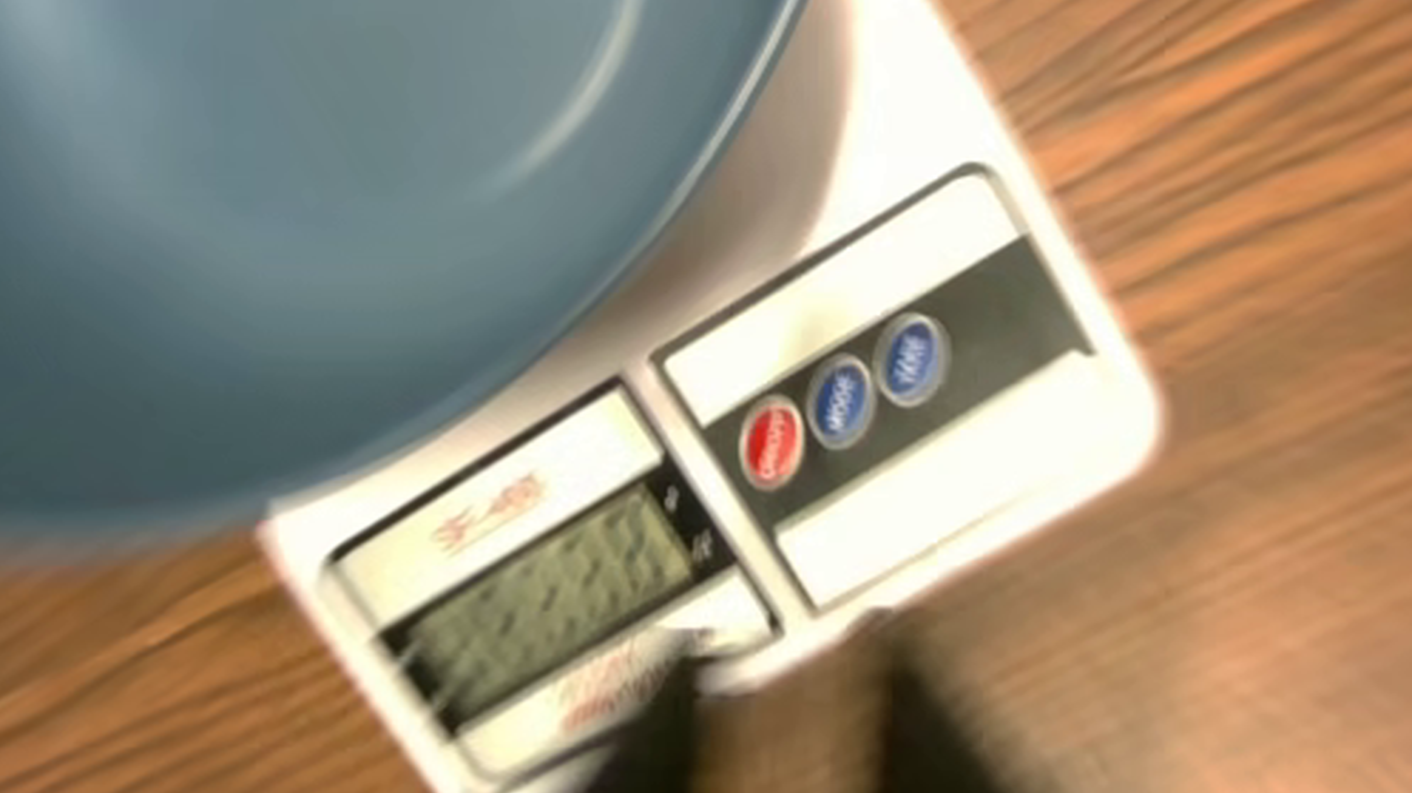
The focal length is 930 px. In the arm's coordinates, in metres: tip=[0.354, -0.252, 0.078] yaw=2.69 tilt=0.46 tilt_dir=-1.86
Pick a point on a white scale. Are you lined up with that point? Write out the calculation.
White scale: at (859, 379)
Where the gripper would land: (831, 539)
Offset right in the picture ≈ 0.005 m
Offset up in the picture ≈ 0.029 m
Picture right, in the arm's axes = (cos(yaw), sin(yaw)) = (cos(2.69), sin(2.69)) = (-0.900, 0.436)
Picture up, in the arm's axes = (-sin(yaw), cos(yaw)) = (-0.436, -0.900)
Move = offset right × picture right + offset up × picture up = 0.005 × (-0.900, 0.436) + 0.029 × (-0.436, -0.900) = (-0.017, -0.024) m
Target = tip + move = (0.354, -0.252) + (-0.017, -0.024) = (0.337, -0.276) m
Length of the move = √((-0.017)² + (-0.024)²) = 0.029 m
Lined up (within 0.02 m)? 0.029 ≥ 0.02, so no
